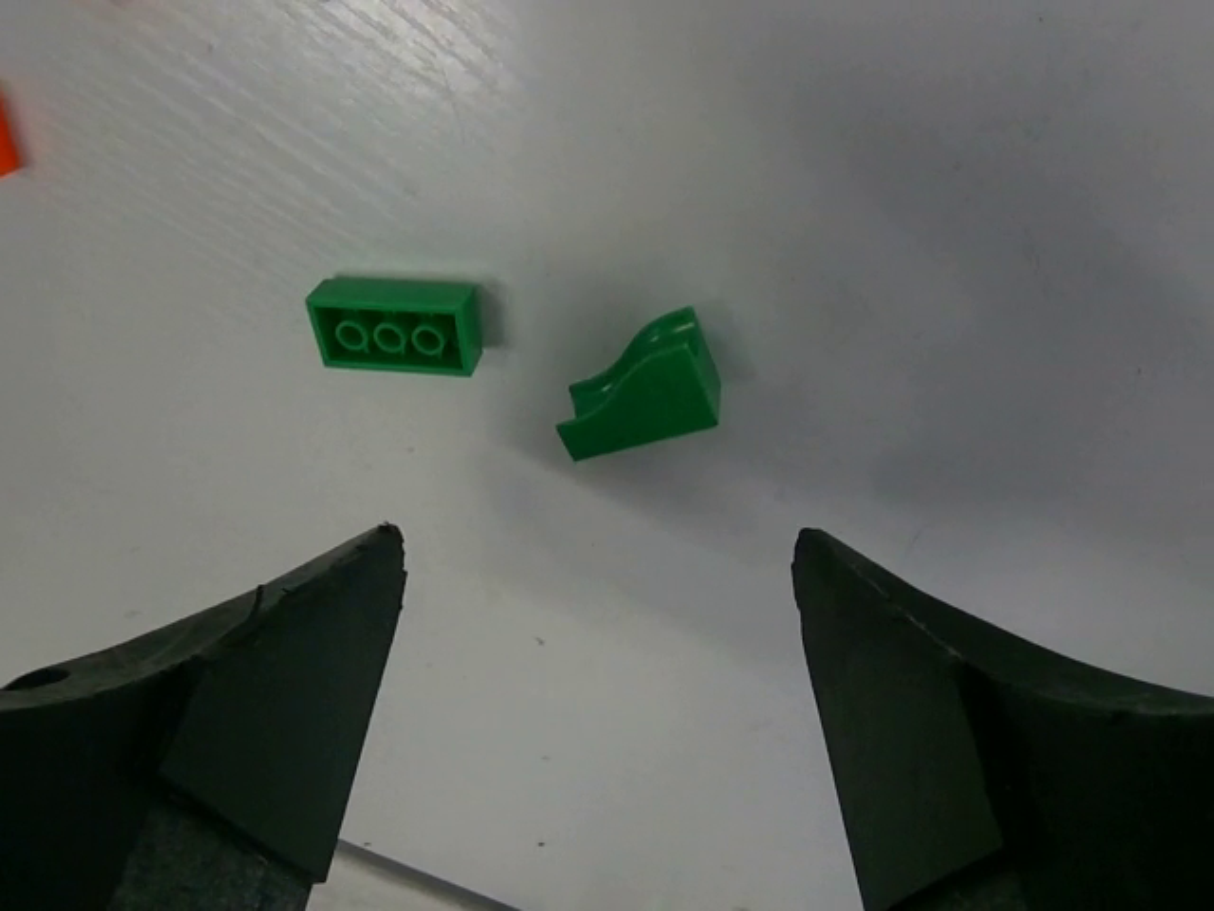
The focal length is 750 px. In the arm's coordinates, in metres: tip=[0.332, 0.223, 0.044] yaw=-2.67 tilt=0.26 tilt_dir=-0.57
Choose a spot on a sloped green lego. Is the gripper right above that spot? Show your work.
Sloped green lego: pixel (645, 390)
Spot straight below the gripper: (617, 454)
Error right in the image ≈ 0.009 m
Error up in the image ≈ 0.028 m
Image right, in the arm's axes = (cos(yaw), sin(yaw)) = (cos(-2.67), sin(-2.67)) = (-0.891, -0.454)
Image up, in the arm's axes = (-sin(yaw), cos(yaw)) = (0.454, -0.891)
Move = error right · image right + error up · image up = 0.009 · (-0.891, -0.454) + 0.028 · (0.454, -0.891) = (0.005, -0.029) m
New position = tip + move = (0.332, 0.223) + (0.005, -0.029) = (0.337, 0.194) m
Distance to move = √(0.005² + (-0.029)²) = 0.029 m
Lined up (within 0.02 m)? 0.029 ≥ 0.02, so no
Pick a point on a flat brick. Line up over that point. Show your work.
Flat brick: pixel (393, 327)
Spot straight below the gripper: (617, 454)
Error right in the image ≈ -0.042 m
Error up in the image ≈ 0.037 m
Image right, in the arm's axes = (cos(yaw), sin(yaw)) = (cos(-2.67), sin(-2.67)) = (-0.891, -0.454)
Image up, in the arm's axes = (-sin(yaw), cos(yaw)) = (0.454, -0.891)
Move = error right · image right + error up · image up = -0.042 · (-0.891, -0.454) + 0.037 · (0.454, -0.891) = (0.054, -0.014) m
New position = tip + move = (0.332, 0.223) + (0.054, -0.014) = (0.386, 0.209) m
Distance to move = √(0.054² + (-0.014)²) = 0.056 m
Already lined up (within 0.02 m)? 0.056 ≥ 0.02, so no
